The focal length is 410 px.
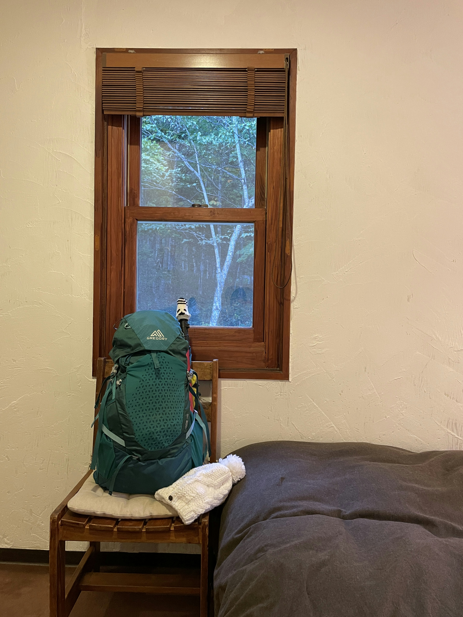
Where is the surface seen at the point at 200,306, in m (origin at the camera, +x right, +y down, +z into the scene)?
(-0.13, -0.01, 1.74)

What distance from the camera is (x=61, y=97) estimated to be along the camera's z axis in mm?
1617

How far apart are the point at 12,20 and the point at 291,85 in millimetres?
1125

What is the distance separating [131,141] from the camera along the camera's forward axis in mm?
1711

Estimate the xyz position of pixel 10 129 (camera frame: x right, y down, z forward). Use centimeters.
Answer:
(-88, -71, 163)

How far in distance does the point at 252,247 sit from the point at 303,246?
22cm

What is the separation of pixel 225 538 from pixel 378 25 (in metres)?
1.90

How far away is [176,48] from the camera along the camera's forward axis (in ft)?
5.24

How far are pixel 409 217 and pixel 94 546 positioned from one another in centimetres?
182

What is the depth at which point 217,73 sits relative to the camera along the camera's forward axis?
1.58m

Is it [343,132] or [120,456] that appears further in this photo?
[343,132]

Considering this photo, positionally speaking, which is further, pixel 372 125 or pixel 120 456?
pixel 372 125

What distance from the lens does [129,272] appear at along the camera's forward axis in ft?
5.63

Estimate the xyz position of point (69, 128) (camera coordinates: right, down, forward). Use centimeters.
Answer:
(-64, -72, 162)

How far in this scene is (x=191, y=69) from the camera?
1589mm

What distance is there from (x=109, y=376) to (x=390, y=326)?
1.12 meters

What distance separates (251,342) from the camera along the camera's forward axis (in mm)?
1725

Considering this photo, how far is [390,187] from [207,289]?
0.85 metres

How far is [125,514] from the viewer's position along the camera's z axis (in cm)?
124

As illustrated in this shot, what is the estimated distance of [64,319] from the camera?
1661mm
